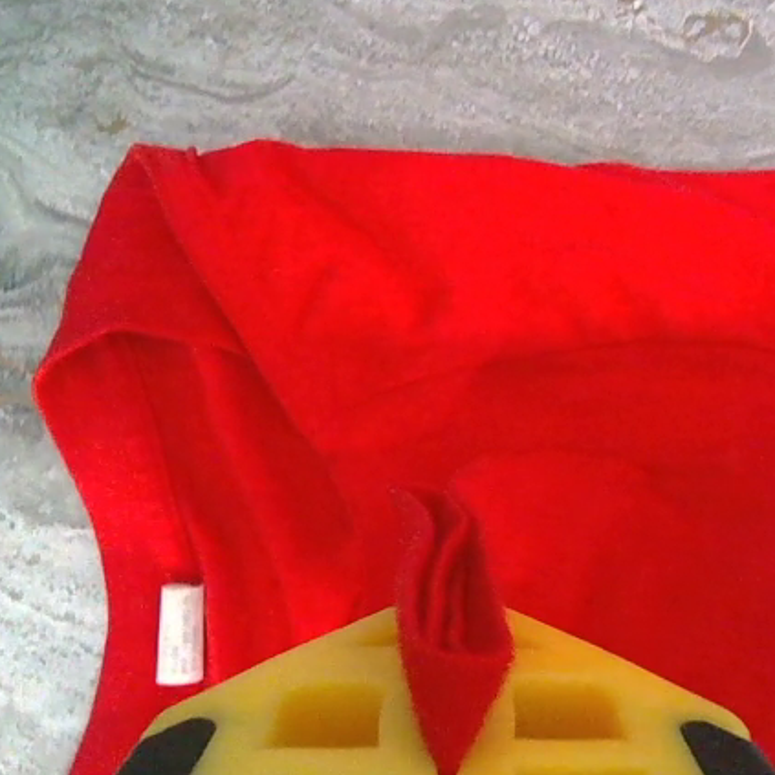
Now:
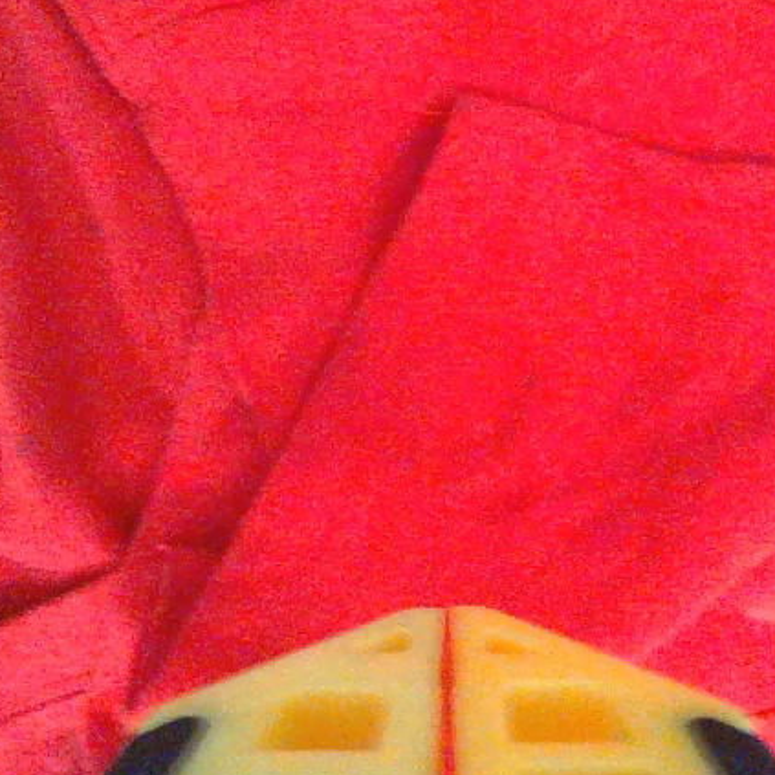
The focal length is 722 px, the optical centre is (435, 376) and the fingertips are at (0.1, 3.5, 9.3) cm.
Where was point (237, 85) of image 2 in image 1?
[385, 436]
